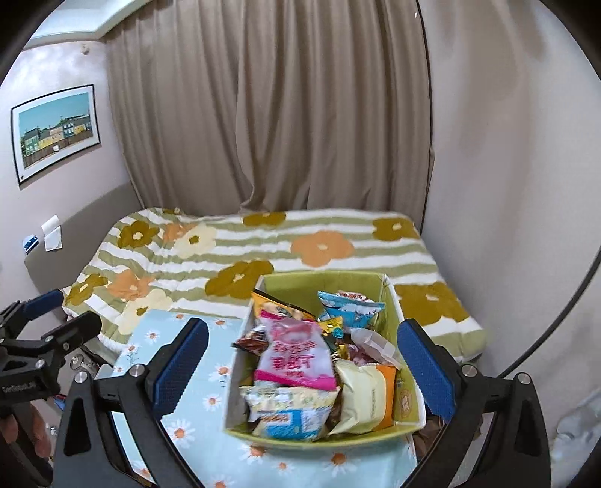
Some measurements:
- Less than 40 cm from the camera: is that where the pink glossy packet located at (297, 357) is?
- Yes
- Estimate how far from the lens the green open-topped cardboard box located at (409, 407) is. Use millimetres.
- Approx. 237 mm
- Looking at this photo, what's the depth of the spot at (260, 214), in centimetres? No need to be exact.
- Approx. 140 cm
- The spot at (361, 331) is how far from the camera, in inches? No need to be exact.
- Approx. 15 in
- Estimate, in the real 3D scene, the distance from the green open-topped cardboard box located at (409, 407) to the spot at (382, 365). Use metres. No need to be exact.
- Approx. 0.08 m
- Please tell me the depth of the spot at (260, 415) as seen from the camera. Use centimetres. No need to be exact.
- Approx. 22 cm
